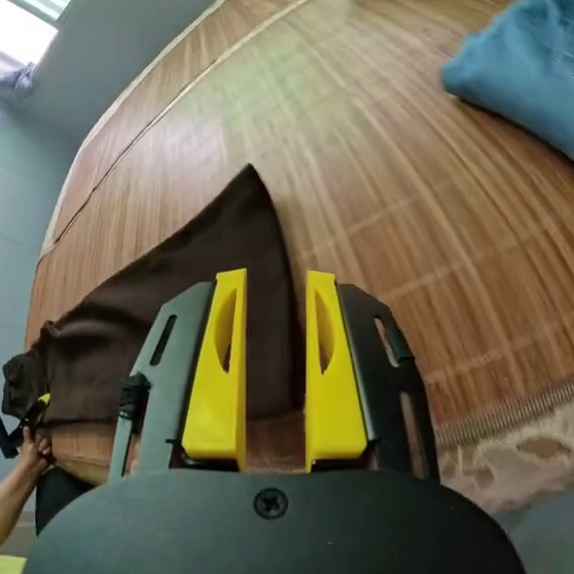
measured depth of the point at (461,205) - 23.0 cm
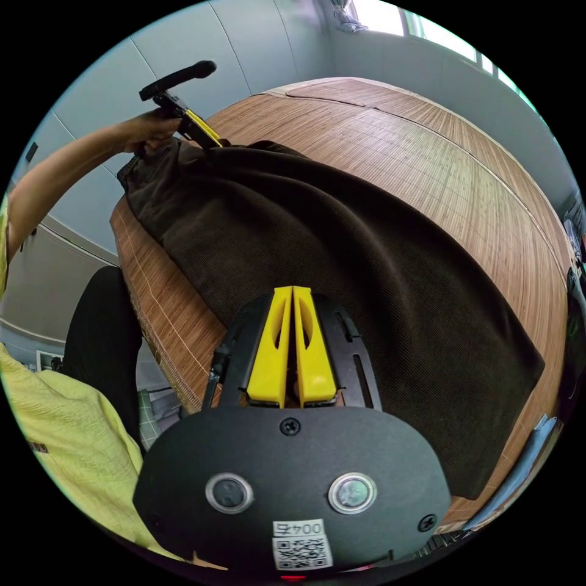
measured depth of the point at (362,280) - 18.1 cm
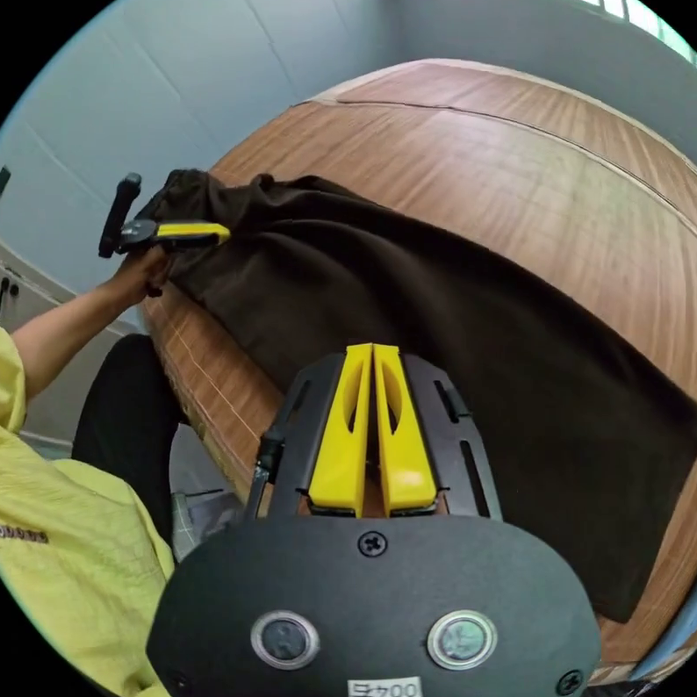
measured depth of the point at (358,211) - 33.0 cm
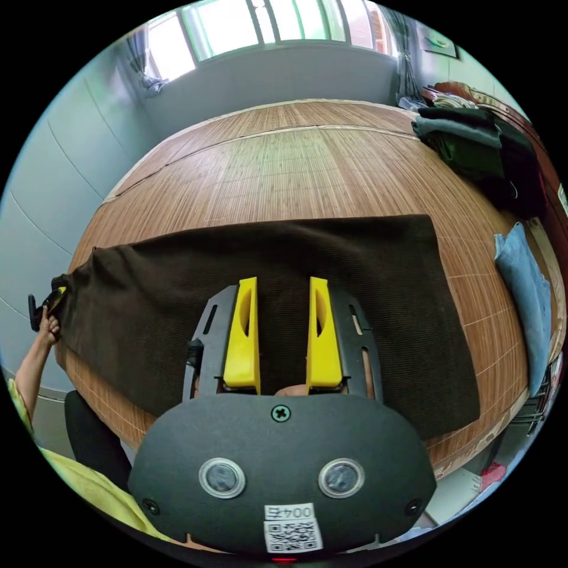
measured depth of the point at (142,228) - 33.4 cm
